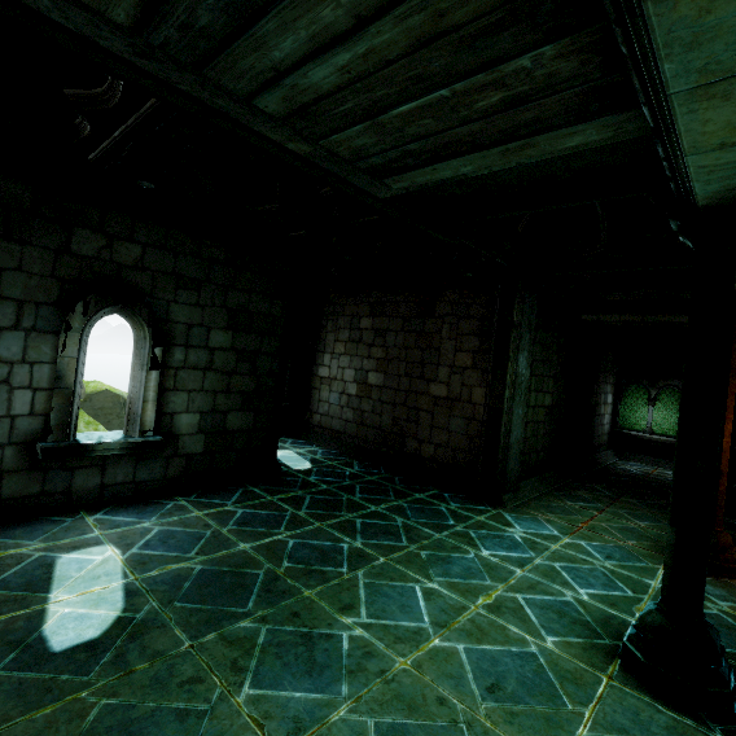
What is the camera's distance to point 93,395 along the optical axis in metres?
19.4

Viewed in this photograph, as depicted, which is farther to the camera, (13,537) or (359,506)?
(359,506)

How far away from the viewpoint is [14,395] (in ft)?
17.0

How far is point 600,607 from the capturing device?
477 cm

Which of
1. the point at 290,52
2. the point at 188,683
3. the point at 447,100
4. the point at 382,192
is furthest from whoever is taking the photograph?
the point at 382,192

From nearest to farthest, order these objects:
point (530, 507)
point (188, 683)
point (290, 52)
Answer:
1. point (290, 52)
2. point (188, 683)
3. point (530, 507)

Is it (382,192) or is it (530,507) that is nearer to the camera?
(382,192)

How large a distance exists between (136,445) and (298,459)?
4121mm

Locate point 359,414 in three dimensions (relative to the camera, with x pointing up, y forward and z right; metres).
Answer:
(-1.19, 10.90, -0.22)

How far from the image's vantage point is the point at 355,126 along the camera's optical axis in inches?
131

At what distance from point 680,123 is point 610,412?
46.9 feet

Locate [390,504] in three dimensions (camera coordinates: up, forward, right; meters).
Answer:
(-2.37, 7.32, 0.39)

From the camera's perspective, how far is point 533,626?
426cm

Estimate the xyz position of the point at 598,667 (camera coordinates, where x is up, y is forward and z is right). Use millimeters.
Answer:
(-2638, 3762, 2028)

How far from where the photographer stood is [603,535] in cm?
698

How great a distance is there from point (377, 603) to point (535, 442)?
6.55 meters

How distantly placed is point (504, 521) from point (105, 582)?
5.74m

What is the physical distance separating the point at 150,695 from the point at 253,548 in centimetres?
224

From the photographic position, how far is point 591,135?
310cm

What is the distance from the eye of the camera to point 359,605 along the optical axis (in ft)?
14.0

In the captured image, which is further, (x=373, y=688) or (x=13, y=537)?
(x=13, y=537)

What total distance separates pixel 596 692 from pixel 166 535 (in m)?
4.77

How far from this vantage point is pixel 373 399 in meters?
10.6
